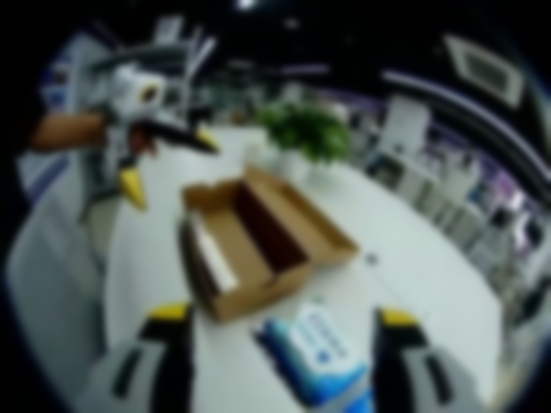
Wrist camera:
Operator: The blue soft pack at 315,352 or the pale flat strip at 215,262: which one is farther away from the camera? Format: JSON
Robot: {"estimate": "pale flat strip"}
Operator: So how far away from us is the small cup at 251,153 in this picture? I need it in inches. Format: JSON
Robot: {"estimate_in": 28.8}
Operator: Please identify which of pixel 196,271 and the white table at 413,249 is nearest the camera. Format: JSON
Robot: {"estimate": "pixel 196,271"}
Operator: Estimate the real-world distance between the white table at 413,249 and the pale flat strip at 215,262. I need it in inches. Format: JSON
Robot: {"estimate_in": 23.0}
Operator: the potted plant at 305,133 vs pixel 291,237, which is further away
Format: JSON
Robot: {"estimate": "potted plant at 305,133"}
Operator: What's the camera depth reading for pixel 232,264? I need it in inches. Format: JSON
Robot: {"estimate_in": 13.2}
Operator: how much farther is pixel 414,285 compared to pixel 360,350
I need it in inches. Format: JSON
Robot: {"estimate_in": 5.2}
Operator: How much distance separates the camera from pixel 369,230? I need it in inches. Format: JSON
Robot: {"estimate_in": 20.6}
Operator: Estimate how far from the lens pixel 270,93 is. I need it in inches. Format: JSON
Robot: {"estimate_in": 219.1}
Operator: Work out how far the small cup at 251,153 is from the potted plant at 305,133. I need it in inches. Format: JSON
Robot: {"estimate_in": 10.5}
